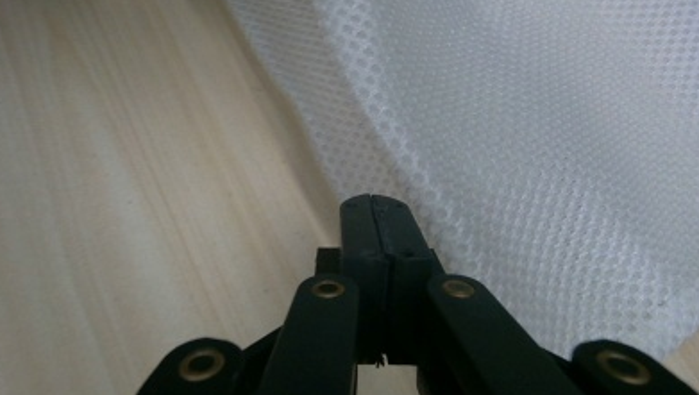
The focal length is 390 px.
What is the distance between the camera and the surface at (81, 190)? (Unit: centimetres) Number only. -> 13
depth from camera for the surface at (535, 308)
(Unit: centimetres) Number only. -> 11
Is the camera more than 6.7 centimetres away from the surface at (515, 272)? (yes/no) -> yes
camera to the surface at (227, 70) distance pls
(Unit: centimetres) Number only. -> 15
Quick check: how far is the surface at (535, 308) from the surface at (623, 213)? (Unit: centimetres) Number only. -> 5
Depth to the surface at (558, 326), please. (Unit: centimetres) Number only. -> 10
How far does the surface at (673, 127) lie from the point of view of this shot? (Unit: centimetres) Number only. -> 16
